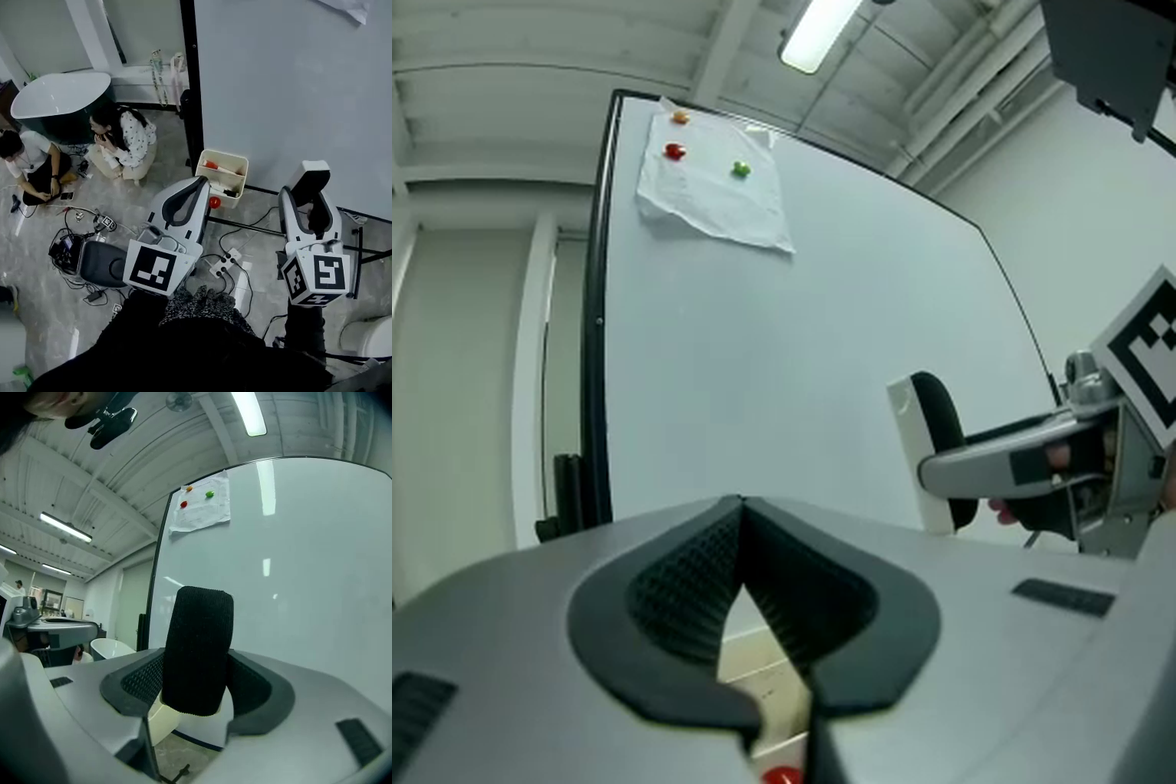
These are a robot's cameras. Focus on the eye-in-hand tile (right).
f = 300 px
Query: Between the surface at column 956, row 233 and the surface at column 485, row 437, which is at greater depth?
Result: Of the surface at column 956, row 233 and the surface at column 485, row 437, the one with the larger depth is the surface at column 485, row 437.
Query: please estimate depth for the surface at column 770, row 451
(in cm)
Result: The z-distance from the camera to the surface at column 770, row 451 is 29.3cm.
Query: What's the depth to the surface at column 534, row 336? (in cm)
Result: The distance between the lens and the surface at column 534, row 336 is 110.2cm.
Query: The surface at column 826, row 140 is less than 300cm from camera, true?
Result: yes
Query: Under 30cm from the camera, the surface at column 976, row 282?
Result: no
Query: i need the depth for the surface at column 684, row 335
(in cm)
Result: The distance between the lens and the surface at column 684, row 335 is 27.7cm.
